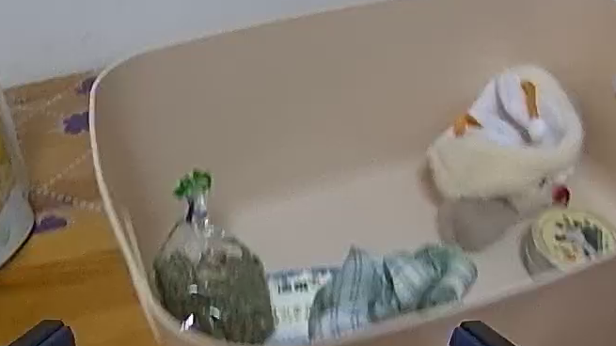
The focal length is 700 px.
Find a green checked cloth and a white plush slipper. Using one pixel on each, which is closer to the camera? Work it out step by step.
Green checked cloth: at (387, 280), depth ≈ 29.8 cm
White plush slipper: at (505, 149), depth ≈ 36.5 cm
Comparison: 29.8 < 36.5
Closer to the camera: green checked cloth
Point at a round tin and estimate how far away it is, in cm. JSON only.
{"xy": [570, 238], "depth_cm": 34.7}
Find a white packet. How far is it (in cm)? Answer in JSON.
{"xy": [293, 290], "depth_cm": 33.4}
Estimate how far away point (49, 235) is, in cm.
41.2
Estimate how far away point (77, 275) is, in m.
0.385
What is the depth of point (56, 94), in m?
0.554
